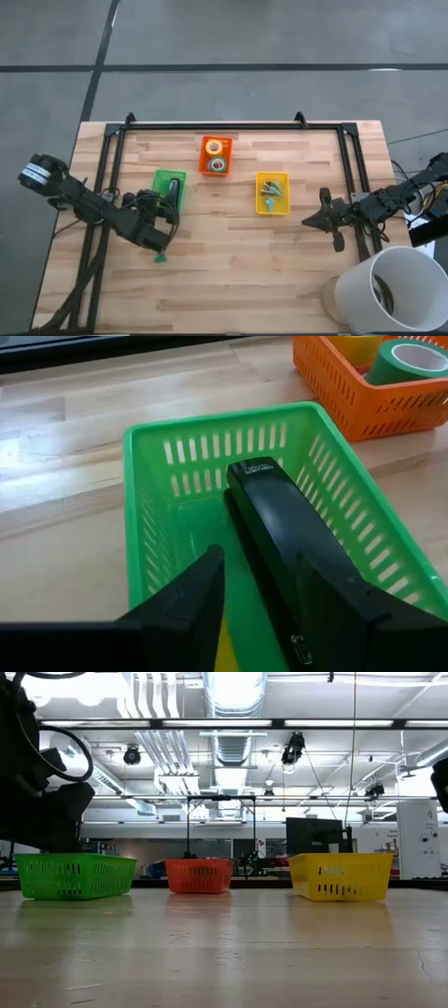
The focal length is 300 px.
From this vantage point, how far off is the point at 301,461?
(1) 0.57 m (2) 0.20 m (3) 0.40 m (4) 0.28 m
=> 2
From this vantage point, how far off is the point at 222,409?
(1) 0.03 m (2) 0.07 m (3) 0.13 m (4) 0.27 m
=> 4
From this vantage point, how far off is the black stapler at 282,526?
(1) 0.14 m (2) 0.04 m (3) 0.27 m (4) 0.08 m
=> 1
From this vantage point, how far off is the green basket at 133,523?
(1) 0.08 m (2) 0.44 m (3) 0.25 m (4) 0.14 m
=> 4
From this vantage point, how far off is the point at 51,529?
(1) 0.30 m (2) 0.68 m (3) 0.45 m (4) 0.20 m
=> 4
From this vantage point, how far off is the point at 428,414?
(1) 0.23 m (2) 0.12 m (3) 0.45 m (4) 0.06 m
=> 1
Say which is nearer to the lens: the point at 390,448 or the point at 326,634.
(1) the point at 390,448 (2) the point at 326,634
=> 2
